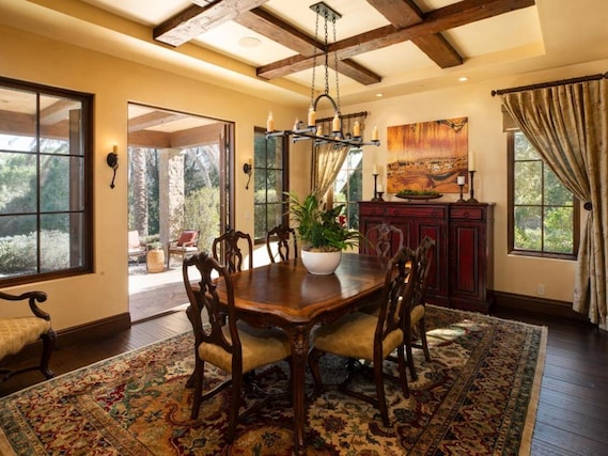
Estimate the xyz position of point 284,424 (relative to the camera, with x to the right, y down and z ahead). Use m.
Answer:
(-0.11, 1.14, 2.18)

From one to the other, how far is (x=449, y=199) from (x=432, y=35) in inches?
82.1

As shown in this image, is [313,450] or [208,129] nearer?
[313,450]

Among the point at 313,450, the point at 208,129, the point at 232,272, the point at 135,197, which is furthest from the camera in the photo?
the point at 135,197

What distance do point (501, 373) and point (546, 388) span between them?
29 cm

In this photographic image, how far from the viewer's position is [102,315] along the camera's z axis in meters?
3.71

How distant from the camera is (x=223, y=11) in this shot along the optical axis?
113 inches

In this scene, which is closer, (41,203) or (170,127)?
(41,203)

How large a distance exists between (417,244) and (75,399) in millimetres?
3703

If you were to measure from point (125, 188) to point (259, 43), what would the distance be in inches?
78.6

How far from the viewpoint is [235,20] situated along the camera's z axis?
10.4ft

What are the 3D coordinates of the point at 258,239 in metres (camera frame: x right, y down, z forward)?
(-0.65, 0.17, 5.37)

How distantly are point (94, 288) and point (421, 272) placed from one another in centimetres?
305

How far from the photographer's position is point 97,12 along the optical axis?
3.03 m

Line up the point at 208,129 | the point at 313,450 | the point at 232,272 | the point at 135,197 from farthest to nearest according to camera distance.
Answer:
1. the point at 135,197
2. the point at 208,129
3. the point at 232,272
4. the point at 313,450

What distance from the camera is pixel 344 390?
8.07 ft

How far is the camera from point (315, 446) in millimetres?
1982

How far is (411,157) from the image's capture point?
502 cm

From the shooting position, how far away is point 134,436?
82.2 inches

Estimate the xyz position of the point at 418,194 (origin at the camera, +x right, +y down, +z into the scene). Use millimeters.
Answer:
(1439, -417, 4696)

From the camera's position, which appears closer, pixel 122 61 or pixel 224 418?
pixel 224 418

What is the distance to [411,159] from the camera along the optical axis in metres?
5.02

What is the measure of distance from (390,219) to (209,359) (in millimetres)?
3225
